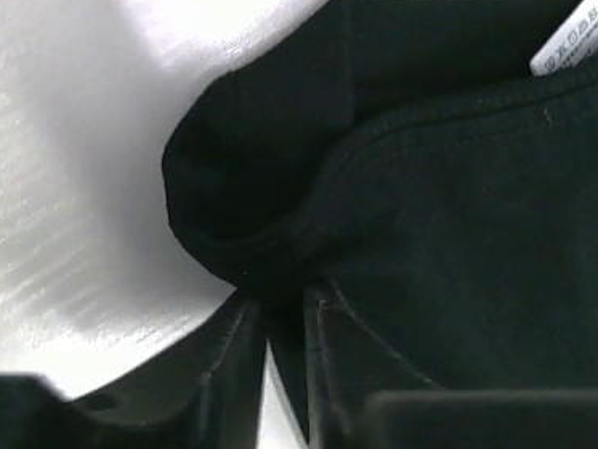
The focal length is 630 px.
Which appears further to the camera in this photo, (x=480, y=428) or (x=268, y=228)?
(x=268, y=228)

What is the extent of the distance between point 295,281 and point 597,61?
94 millimetres

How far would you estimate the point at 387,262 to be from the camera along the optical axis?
153 mm

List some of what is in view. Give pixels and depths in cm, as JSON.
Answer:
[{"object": "black t-shirt", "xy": [512, 230], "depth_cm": 16.2}, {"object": "collar label", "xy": [573, 32], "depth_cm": 15.3}]

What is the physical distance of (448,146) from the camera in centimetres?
14.9

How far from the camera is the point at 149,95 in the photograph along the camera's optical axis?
0.426ft

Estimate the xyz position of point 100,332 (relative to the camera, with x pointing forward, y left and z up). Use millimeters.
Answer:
(145, 45, -25)

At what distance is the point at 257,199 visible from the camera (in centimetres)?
14.0

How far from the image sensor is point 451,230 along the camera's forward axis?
0.517 ft

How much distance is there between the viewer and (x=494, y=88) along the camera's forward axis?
14.9cm

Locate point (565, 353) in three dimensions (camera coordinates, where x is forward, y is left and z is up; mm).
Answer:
(182, -78, -38)

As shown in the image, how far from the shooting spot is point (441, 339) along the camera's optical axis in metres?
0.17

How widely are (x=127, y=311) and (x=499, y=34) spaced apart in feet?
0.36

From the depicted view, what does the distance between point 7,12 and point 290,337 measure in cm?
9.2

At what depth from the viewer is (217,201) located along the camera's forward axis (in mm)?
139

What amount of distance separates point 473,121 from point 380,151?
0.03 m

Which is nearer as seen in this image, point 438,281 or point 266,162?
point 266,162

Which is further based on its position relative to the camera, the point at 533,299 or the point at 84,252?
the point at 533,299
